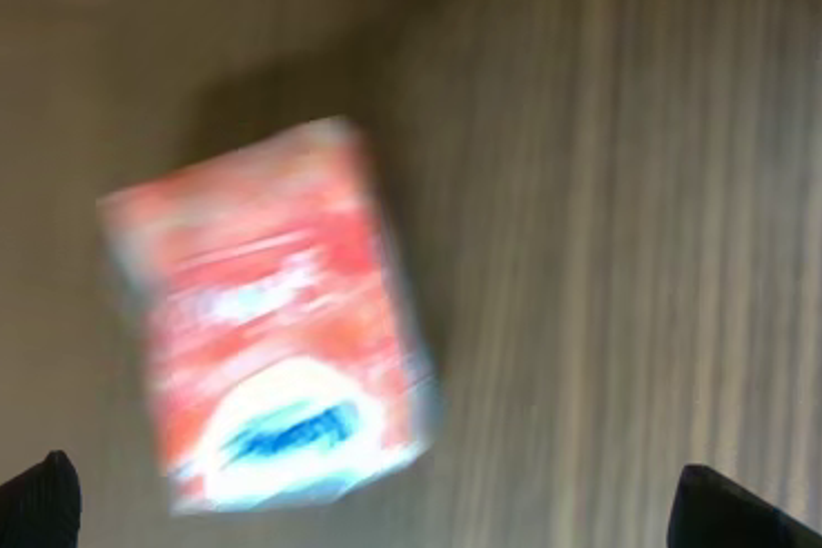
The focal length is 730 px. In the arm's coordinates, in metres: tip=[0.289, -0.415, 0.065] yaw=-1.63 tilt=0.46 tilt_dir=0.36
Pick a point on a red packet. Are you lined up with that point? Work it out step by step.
Red packet: at (288, 368)
Where the gripper would land: (437, 382)
Error right in the picture ≈ -0.027 m
Error up in the picture ≈ 0.006 m
Picture right, in the arm's axes = (cos(yaw), sin(yaw)) = (cos(-1.63), sin(-1.63)) = (-0.059, -0.998)
Picture up, in the arm's axes = (-sin(yaw), cos(yaw)) = (0.998, -0.059)
Move = error right * picture right + error up * picture up = -0.027 * (-0.059, -0.998) + 0.006 * (0.998, -0.059) = (0.008, 0.027) m
Goal = tip + move = (0.289, -0.415) + (0.008, 0.027) = (0.297, -0.388) m
Length of the move = sqrt(0.008^2 + 0.027^2) = 0.028 m
Lined up (within 0.02 m)? 0.028 >= 0.02, so no
